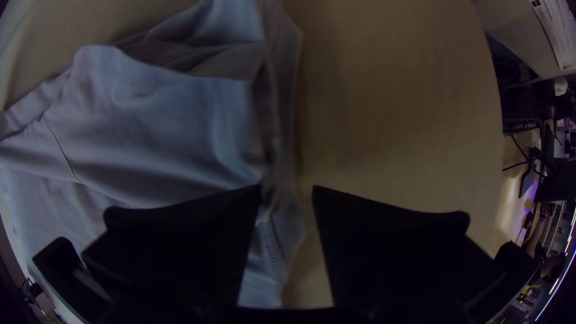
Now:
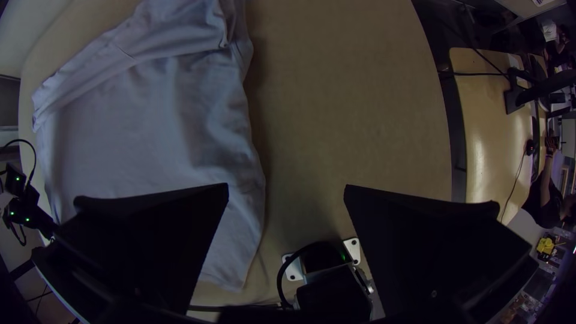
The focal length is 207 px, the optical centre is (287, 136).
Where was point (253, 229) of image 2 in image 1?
out of view
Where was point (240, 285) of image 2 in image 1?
out of view
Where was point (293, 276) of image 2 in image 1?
out of view
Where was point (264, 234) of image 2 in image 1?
out of view
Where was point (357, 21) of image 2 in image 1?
[456, 161]
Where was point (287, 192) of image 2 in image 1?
out of view
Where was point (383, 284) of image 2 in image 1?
on the gripper
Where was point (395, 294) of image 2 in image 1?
on the gripper
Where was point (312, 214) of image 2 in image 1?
out of view
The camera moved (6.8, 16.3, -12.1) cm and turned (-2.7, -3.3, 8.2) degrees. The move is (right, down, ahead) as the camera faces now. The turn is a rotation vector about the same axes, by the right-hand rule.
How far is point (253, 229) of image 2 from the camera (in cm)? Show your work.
Match in image 1: out of view, so can't triangulate
Depth by eye ≈ 25.8 cm
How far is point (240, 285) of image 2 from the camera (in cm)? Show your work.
Match in image 1: out of view, so can't triangulate
Depth by eye ≈ 25.9 cm
